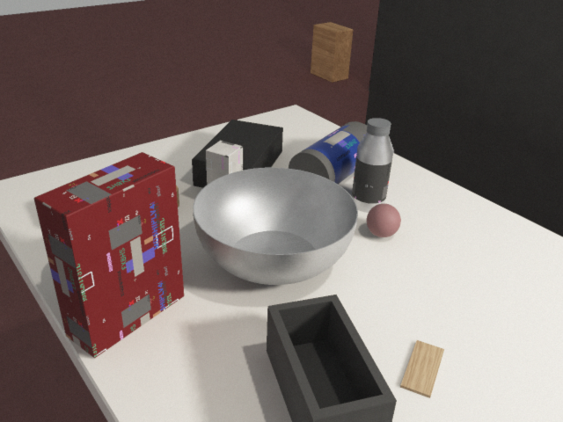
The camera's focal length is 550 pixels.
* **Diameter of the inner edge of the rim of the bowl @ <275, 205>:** 183 mm
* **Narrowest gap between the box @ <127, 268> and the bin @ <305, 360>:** 118 mm
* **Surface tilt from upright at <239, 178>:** 3°
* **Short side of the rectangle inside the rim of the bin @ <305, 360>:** 52 mm
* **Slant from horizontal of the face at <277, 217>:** 42°
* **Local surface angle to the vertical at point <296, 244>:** 90°
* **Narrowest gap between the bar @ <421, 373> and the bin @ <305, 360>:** 39 mm
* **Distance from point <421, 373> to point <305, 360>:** 110 mm
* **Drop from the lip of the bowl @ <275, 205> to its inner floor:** 70 mm
